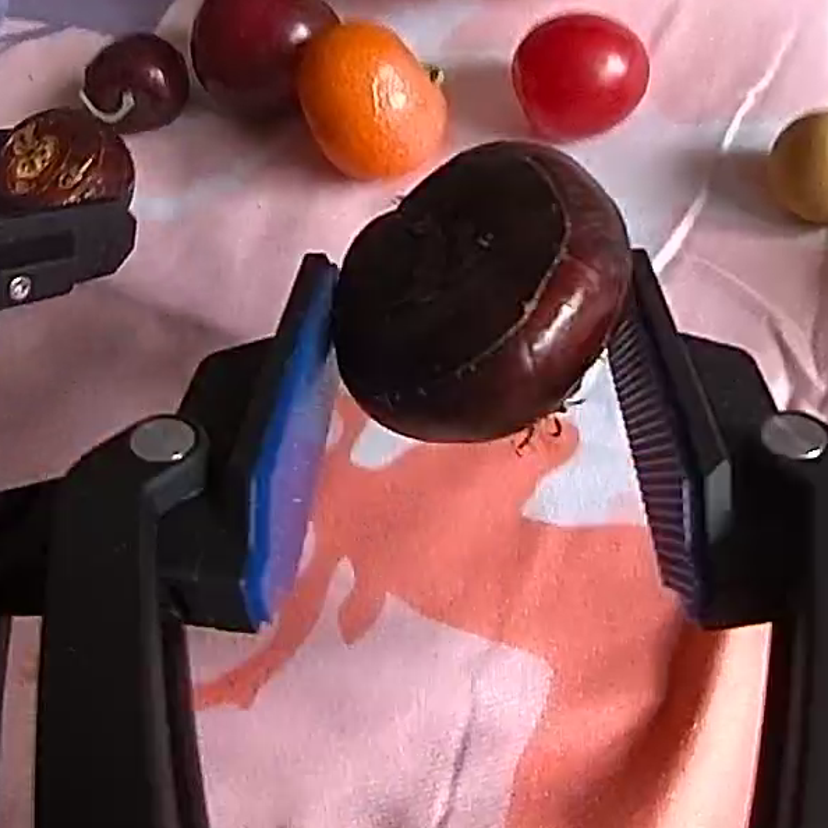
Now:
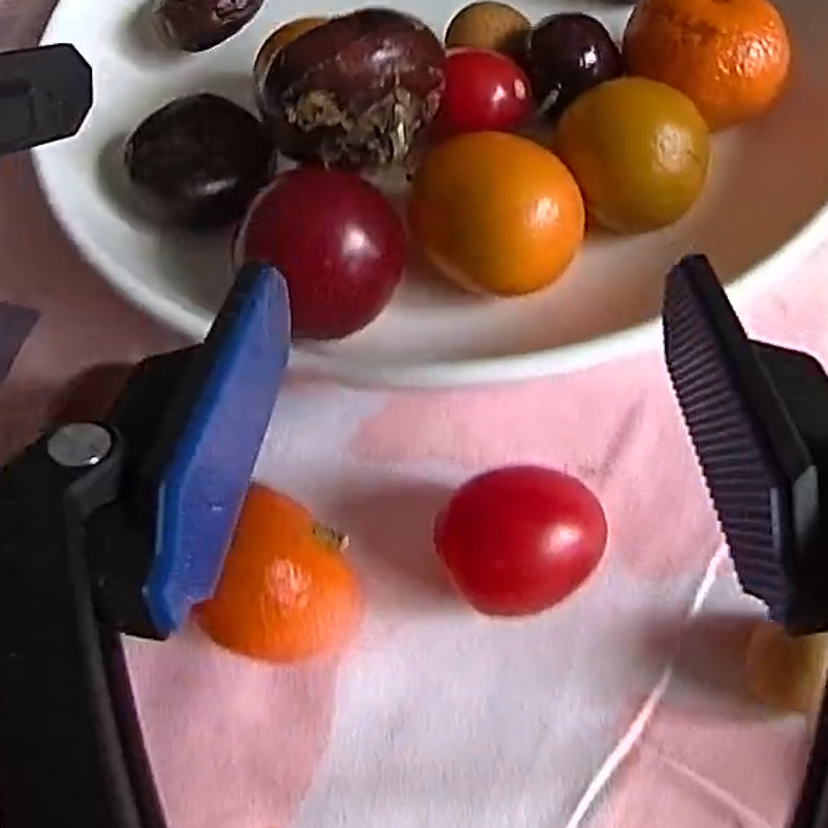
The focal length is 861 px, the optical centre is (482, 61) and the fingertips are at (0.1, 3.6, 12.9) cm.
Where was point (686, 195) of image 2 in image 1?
out of view
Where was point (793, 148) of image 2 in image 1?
out of view
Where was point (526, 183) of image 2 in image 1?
out of view
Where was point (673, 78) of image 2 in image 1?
out of view
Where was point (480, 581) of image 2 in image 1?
[546, 99]
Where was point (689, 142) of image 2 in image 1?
out of view
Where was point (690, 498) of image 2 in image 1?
[720, 67]
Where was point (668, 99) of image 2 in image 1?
out of view
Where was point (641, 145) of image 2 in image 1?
out of view
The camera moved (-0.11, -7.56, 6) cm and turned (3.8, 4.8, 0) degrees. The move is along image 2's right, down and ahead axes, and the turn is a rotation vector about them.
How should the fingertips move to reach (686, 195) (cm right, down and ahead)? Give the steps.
Same point in image 1: out of view, so can't triangulate
Depth: about 19.3 cm
Right of the camera: about 4.7 cm
Down from the camera: about 3.1 cm
From the fingertips = (right, down, depth) - fingertips = (4.7, 3.1, 19.3) - (0.1, 3.6, 12.9) = (4.6, -0.5, 6.4) cm
Between the fingers? no
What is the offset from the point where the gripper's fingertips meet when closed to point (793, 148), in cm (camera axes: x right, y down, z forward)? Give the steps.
Same point in image 1: out of view, so can't triangulate
Depth: about 20.9 cm
Right of the camera: about 7.9 cm
Down from the camera: about 2.2 cm
From the fingertips = (right, down, depth) - fingertips = (7.9, 2.2, 20.9) - (0.1, 3.6, 12.9) = (7.8, -1.4, 8.0) cm
Between the fingers? no
